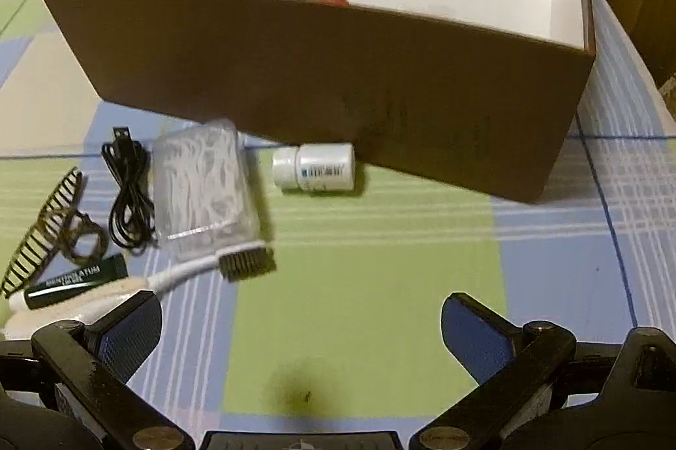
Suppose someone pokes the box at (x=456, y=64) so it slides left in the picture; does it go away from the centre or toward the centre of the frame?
Toward the centre.
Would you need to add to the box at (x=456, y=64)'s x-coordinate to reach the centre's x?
No.
